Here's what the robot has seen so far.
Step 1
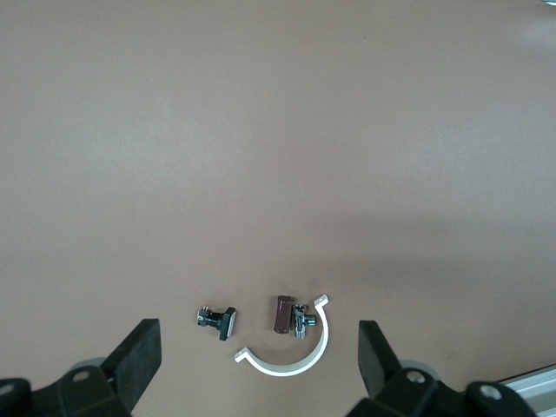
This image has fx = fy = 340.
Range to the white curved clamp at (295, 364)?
About 62 centimetres from the camera.

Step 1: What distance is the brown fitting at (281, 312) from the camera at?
Roughly 59 centimetres.

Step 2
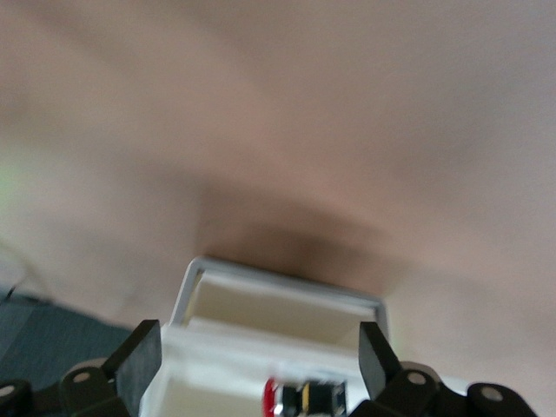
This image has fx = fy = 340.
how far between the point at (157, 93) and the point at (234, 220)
~16 centimetres

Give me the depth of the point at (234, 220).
Somewhere near 39 centimetres.

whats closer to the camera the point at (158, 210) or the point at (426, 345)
I'd say the point at (158, 210).

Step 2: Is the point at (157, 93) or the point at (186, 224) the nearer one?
Looks like the point at (157, 93).

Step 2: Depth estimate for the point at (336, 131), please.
Looks like 28 centimetres.

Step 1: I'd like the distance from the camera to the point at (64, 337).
The camera is 60 centimetres from the point at (64, 337).

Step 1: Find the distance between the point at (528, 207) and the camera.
Depth: 61 centimetres.

